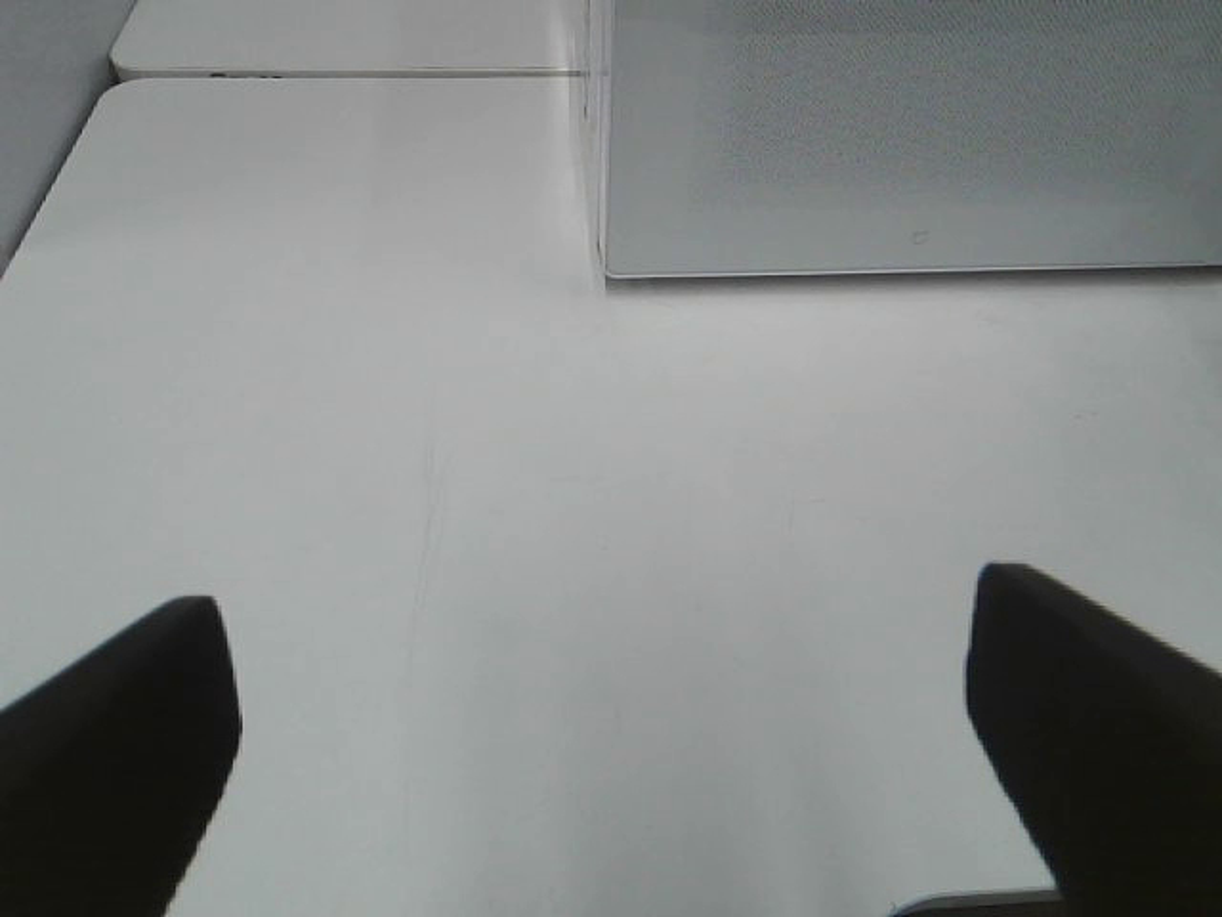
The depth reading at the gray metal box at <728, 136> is 454 millimeters.
